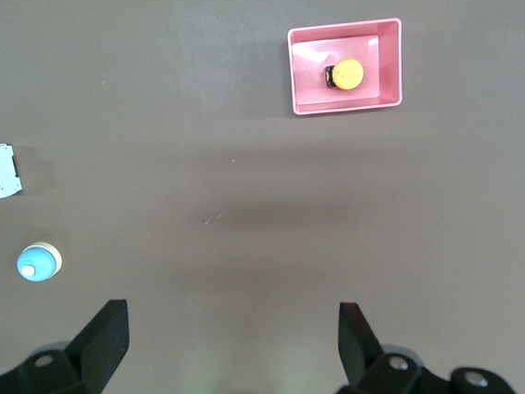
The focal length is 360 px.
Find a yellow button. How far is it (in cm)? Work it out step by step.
Position in the image: (347, 72)
Edges: (347, 58), (347, 89)
Span in pixels = 89 − 58 = 31 px
Real span ≈ 3.9 cm
Distance from the camera = focal length × real span / span in pixels = 360 × 3.9 / 31 = 45.3 cm
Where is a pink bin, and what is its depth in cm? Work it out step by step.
Position in the image: (373, 42)
Edges: (291, 71), (401, 62)
Span in pixels = √((401 − 291)² + (71 − 62)²) = 110 px
Real span ≈ 15.3 cm
Distance from the camera = focal length × real span / span in pixels = 360 × 15.3 / 110 = 50.1 cm
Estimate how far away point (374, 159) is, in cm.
56.4
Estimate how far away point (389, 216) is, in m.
0.586
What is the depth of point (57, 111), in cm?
55.1
